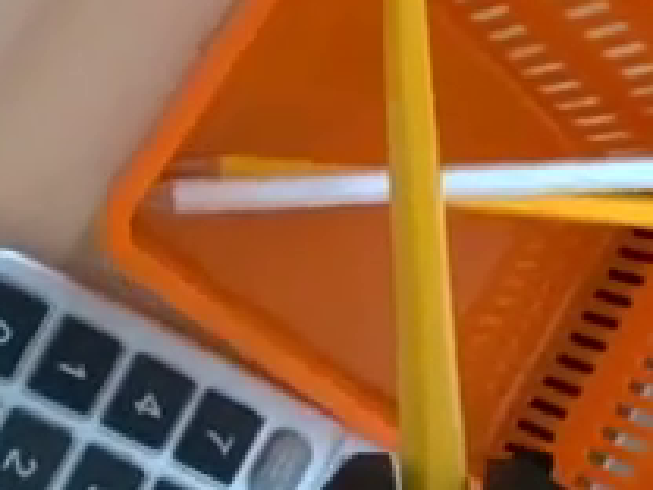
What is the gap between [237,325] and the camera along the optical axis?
0.181 meters

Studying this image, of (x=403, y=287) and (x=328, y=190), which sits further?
(x=328, y=190)

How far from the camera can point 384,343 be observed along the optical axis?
0.848 feet

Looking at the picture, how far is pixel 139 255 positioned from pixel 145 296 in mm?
62

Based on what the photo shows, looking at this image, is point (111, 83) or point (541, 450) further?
point (541, 450)

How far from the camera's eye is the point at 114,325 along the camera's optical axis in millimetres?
211

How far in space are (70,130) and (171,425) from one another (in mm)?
66

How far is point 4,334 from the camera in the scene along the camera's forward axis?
20.4cm

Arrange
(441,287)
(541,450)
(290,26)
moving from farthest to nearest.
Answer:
(541,450) > (290,26) > (441,287)

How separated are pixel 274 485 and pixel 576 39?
12.4cm

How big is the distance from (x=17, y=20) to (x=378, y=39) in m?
0.084

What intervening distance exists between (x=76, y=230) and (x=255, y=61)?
0.056m

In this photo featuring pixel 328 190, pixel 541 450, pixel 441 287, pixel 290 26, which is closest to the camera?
pixel 441 287

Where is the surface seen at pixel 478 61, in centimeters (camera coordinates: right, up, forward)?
(3.9, 4.6, 26.1)

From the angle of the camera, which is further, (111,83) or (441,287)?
(111,83)

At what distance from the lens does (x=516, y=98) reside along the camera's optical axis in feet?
0.877

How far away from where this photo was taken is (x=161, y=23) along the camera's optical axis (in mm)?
228

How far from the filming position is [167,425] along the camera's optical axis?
0.701ft

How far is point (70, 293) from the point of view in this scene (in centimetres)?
20.9

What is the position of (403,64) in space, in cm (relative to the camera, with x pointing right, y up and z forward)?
(1.1, 2.6, 15.0)

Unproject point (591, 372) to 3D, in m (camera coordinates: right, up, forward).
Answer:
(0.072, -0.034, 0.272)

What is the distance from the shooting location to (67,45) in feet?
0.720

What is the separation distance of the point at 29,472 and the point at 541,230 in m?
0.148
